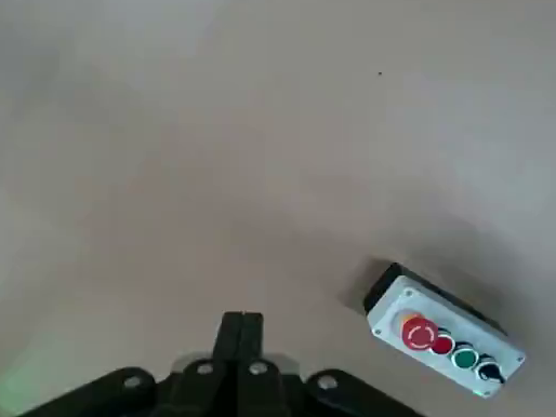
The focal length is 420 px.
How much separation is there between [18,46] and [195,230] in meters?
0.287

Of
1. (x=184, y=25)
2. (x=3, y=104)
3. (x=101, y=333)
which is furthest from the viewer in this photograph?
(x=101, y=333)

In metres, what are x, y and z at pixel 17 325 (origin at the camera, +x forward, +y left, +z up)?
(0.563, 0.356, -0.161)

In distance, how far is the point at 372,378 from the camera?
576 millimetres

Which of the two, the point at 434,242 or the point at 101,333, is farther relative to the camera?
the point at 101,333

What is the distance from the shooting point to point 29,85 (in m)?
0.466

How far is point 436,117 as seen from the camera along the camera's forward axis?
1.540 feet

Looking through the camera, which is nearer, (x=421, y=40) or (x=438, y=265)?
(x=421, y=40)

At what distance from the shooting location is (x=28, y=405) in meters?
0.603

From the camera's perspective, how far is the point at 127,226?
1.691 feet

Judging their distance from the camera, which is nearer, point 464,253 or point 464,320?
point 464,320

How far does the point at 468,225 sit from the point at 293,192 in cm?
21.4

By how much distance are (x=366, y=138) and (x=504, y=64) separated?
6.48 inches

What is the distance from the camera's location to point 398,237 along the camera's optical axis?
0.514 metres

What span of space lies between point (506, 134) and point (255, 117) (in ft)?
0.927

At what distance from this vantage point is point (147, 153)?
487 mm

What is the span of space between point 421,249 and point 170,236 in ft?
1.012

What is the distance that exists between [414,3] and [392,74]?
7.3 cm

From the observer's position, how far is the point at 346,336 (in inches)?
21.92

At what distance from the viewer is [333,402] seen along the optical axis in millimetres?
98

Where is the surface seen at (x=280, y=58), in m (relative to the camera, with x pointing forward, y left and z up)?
(0.453, -0.003, 0.163)

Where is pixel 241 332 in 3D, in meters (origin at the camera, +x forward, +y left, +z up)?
(0.134, 0.012, -0.039)

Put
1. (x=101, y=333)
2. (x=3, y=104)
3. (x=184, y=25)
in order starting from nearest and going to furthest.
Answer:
1. (x=184, y=25)
2. (x=3, y=104)
3. (x=101, y=333)
